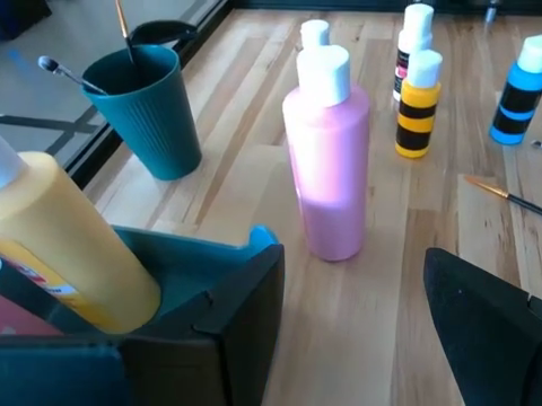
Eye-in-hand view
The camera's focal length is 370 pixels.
Moving straight from the camera at a steady speed, which of the teal cup or the yellow bottle located at column 31, row 215 would be reached sooner? Return JSON.
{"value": "the yellow bottle"}
Seen through the front of a slide of this image, which side holds the teal cup, left or right? Return JSON.
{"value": "left"}
From the camera's view, which of left or right makes the statement 'the teal cup lies to the ___ of the tall pink squeeze bottle located at column 326, row 106' true? Return JSON.
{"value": "left"}
Reading the picture upward from its lower edge, which comes last, the teal cup or the yellow bottle located at column 31, row 215? Return JSON.
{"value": "the teal cup"}
If you read the image row by row starting at the bottom edge, which of the tall pink squeeze bottle located at column 326, row 106 or the yellow bottle located at column 31, row 215 comes up first? Return JSON.
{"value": "the yellow bottle"}
If a tape measure were stretched from the tall pink squeeze bottle located at column 326, row 106 to the yellow bottle located at column 31, row 215, which way would it unroll in the image, left or right? Return JSON.
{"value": "left"}
